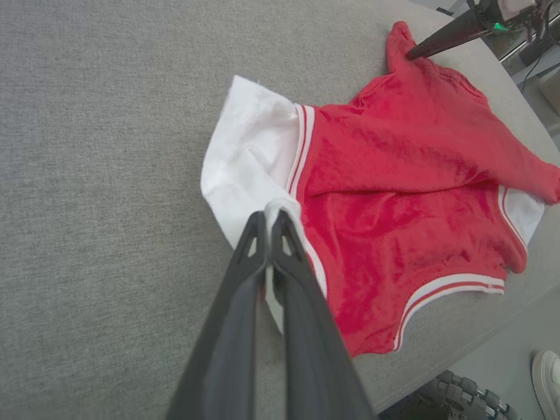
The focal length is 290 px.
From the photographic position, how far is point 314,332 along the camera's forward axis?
6.3 centimetres

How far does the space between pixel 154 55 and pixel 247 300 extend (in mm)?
197

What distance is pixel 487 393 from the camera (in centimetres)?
45.4

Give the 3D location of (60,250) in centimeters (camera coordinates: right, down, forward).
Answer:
(-11.1, 2.1, 13.4)

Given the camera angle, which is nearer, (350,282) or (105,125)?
(105,125)

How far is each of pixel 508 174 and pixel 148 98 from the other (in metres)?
0.339

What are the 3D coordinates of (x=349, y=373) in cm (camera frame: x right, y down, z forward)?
(1.3, 3.2, 5.7)

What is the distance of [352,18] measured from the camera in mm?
335

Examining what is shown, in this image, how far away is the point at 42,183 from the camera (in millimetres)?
138

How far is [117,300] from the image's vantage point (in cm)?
14.1

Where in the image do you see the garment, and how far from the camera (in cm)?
(399, 193), 24.2 cm

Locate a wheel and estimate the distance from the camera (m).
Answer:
[468, 396], 0.455 m

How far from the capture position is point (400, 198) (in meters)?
0.245

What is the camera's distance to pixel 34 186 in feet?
0.445

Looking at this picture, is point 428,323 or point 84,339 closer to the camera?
point 84,339

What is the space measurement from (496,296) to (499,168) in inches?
4.93

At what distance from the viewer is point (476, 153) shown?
0.271m

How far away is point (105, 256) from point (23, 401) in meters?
0.071

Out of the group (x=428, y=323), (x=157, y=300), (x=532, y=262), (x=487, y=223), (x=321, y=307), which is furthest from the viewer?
(x=532, y=262)
